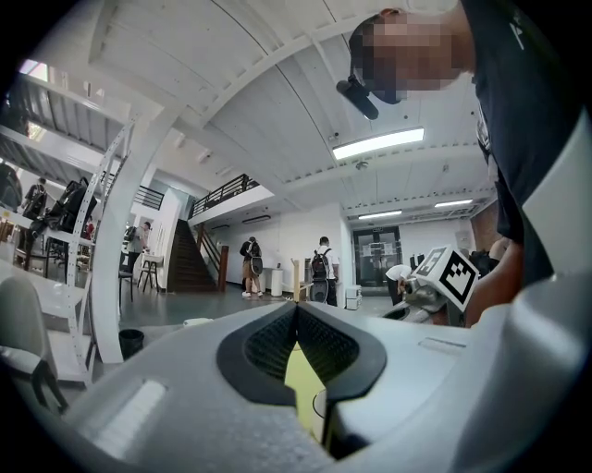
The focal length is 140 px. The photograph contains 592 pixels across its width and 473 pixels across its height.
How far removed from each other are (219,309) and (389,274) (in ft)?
11.719

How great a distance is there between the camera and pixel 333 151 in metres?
1.718

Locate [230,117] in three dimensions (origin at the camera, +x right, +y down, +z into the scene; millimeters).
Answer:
(-947, -1705, 1561)

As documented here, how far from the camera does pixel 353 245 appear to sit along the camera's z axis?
6.116m

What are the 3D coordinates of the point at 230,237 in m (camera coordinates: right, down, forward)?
(-2.877, 0.132, 5.820)

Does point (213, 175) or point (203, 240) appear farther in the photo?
point (213, 175)

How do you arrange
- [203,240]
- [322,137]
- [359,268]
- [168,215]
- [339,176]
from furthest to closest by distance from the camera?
[359,268] → [203,240] → [168,215] → [339,176] → [322,137]

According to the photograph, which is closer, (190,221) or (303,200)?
(303,200)

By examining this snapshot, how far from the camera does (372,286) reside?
5.336 meters

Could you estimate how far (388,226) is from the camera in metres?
5.497

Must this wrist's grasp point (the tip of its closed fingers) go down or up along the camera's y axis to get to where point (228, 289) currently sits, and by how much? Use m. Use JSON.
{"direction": "down", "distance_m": 1.722}

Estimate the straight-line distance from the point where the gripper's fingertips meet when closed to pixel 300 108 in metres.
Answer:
2.223

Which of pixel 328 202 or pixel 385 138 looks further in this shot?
pixel 328 202

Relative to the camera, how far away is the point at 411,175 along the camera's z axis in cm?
254.4

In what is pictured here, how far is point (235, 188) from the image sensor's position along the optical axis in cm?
511.9

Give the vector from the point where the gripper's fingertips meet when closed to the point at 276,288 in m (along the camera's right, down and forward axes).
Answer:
(-0.582, 1.498, 3.727)

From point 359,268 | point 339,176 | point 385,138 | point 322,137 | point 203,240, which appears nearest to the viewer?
point 385,138

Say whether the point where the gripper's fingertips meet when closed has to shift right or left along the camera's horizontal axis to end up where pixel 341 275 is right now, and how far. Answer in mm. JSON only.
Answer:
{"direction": "right", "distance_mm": 1173}

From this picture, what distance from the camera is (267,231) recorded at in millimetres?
4911

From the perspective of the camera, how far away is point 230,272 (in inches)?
211.50

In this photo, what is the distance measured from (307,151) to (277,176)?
0.986 meters

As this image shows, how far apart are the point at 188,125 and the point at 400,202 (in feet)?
17.534

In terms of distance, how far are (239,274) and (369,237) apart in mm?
5741

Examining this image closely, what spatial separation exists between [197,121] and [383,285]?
729.5cm

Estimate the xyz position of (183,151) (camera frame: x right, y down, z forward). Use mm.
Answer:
(-6053, -4481, 5640)

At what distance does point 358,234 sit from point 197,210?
847.4cm

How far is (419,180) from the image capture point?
2663 mm
